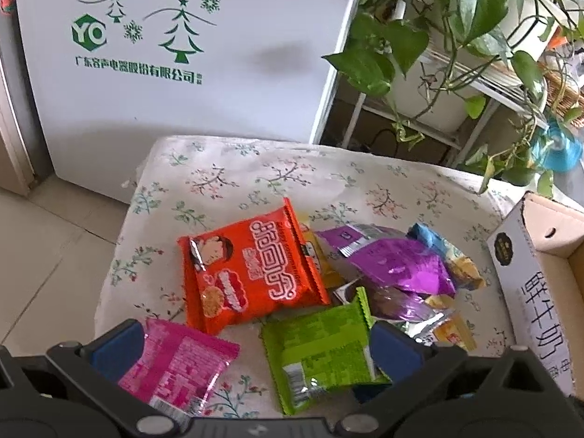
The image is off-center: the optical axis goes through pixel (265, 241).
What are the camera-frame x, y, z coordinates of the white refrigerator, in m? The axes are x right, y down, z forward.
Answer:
[-0.085, -0.240, 0.371]
